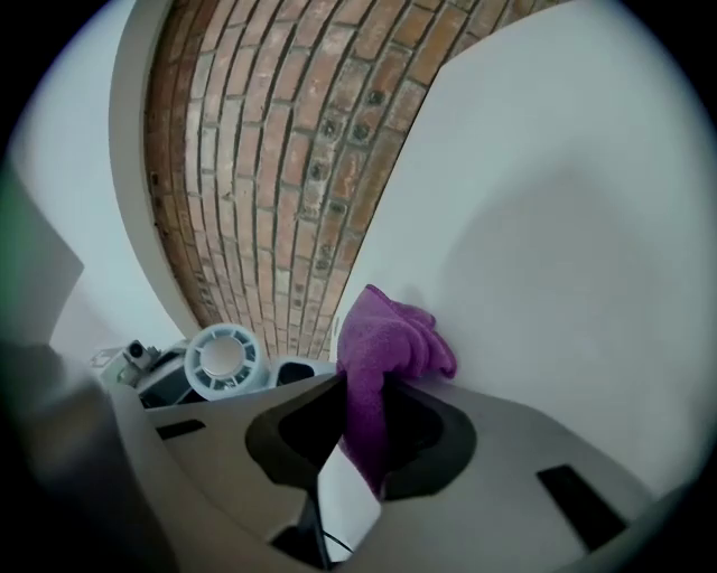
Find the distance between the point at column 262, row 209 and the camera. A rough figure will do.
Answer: 15 in from the camera.
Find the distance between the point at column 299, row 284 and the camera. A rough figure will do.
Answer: 21 in from the camera.
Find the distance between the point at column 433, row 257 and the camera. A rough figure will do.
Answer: 6 in from the camera.
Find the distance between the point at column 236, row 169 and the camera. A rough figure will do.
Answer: 11 in from the camera.
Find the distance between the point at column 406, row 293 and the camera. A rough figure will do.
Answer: 8 in from the camera.
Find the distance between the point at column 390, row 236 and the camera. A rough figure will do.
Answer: 11 in from the camera.
